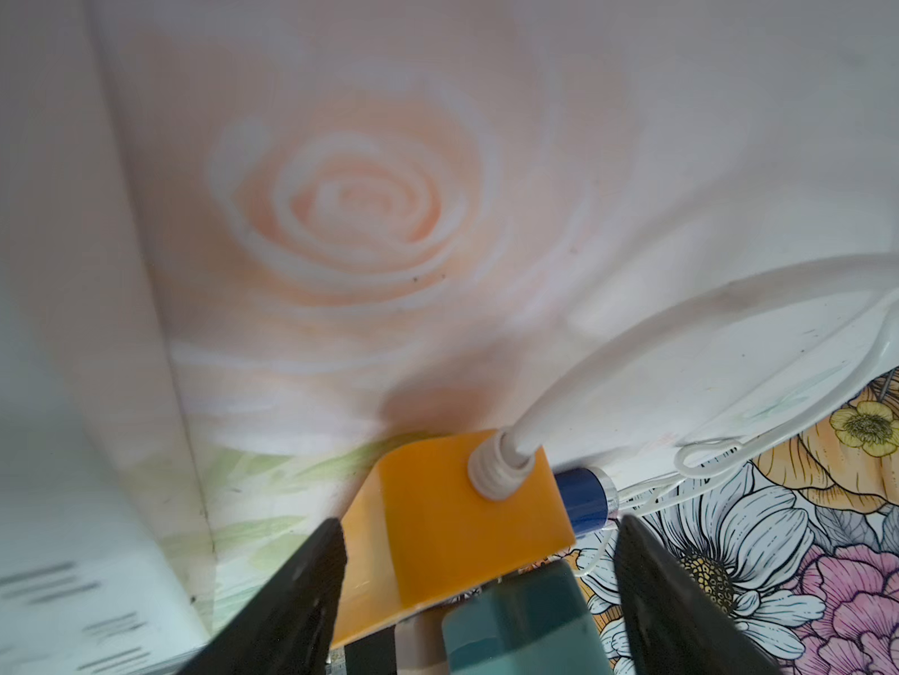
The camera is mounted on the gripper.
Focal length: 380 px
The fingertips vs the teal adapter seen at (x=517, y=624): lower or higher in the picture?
higher
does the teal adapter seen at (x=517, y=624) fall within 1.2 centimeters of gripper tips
no
